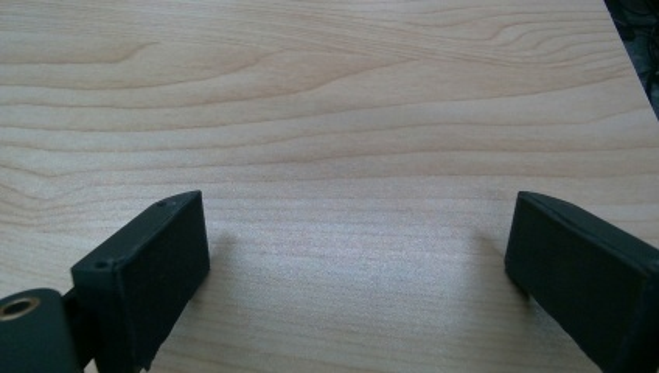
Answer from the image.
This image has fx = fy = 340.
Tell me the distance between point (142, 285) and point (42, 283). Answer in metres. 0.062
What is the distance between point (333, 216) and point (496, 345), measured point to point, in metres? 0.058
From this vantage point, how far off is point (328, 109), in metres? 0.127
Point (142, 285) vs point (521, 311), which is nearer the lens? point (142, 285)
